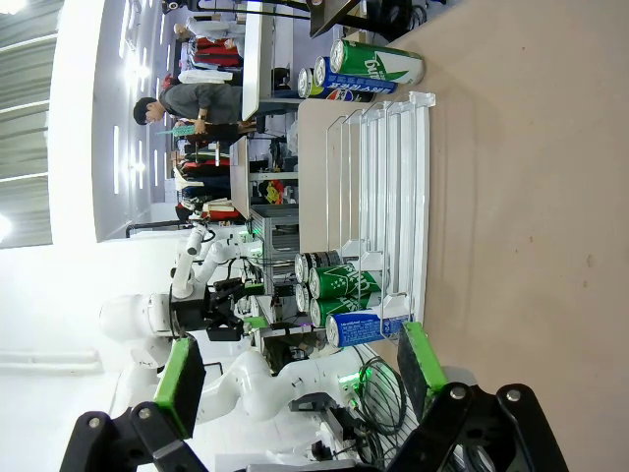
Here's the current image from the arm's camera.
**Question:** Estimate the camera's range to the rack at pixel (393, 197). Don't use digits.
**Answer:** Fifty-nine centimetres.

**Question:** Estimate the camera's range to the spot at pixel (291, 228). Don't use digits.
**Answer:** Two hundred eighty-six centimetres.

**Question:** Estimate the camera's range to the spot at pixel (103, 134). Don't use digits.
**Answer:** Three hundred fifty centimetres.

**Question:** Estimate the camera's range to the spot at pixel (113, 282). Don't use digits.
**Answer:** Three hundred fifty-five centimetres.

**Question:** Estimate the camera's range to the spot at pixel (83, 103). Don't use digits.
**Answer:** Three hundred two centimetres.

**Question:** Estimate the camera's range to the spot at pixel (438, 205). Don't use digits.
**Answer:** Forty-eight centimetres.

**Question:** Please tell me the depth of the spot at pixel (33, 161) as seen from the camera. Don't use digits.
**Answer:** Two hundred ninety-four centimetres.

